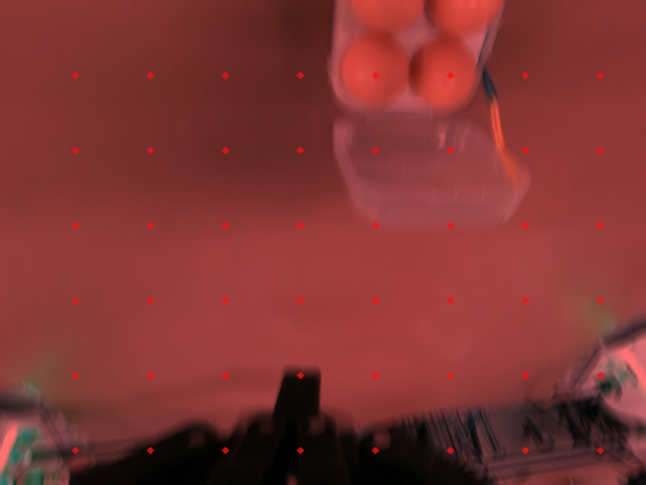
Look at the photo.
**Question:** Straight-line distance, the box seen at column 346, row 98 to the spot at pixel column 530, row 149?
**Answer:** 20.3 centimetres

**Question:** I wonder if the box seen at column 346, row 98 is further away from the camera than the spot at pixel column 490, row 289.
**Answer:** no

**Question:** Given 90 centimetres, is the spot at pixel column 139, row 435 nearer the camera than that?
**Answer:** yes

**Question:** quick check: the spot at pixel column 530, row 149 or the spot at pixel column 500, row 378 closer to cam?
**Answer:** the spot at pixel column 530, row 149

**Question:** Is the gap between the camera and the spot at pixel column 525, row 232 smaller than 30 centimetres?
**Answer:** no

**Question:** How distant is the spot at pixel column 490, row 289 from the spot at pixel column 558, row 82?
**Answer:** 27.3 centimetres

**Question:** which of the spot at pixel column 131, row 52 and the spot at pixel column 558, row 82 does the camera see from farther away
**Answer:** the spot at pixel column 558, row 82

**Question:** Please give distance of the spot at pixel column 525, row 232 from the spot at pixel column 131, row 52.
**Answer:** 41.8 centimetres

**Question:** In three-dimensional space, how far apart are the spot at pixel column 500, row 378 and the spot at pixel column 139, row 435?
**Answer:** 65.1 centimetres

